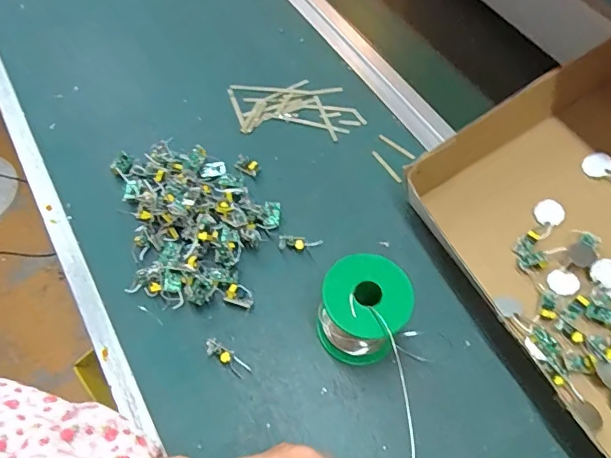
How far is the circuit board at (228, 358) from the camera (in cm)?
39.8
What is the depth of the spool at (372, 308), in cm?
39.1
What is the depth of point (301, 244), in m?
0.454
